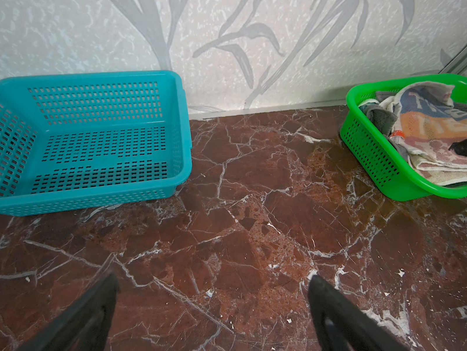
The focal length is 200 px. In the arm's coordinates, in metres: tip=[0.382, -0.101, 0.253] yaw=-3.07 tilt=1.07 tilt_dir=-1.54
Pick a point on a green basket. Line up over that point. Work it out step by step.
Green basket: at (398, 180)
Going straight down, the gripper lands at: (199, 310)
Gap right in the picture ≈ 0.364 m
Gap up in the picture ≈ 0.183 m
Picture right, in the arm's axes = (cos(yaw), sin(yaw)) = (cos(-3.07), sin(-3.07)) = (-0.997, -0.072)
Picture up, in the arm's axes = (-sin(yaw), cos(yaw)) = (0.072, -0.997)
Move = gap right × picture right + gap up × picture up = 0.364 × (-0.997, -0.072) + 0.183 × (0.072, -0.997) = (-0.350, -0.209) m
Target = tip + move = (0.382, -0.101) + (-0.350, -0.209) = (0.032, -0.310) m
Distance to move = √((-0.350)² + (-0.209)²) = 0.408 m
Lined up to begin with (within 0.02 m)? 0.408 ≥ 0.02, so no
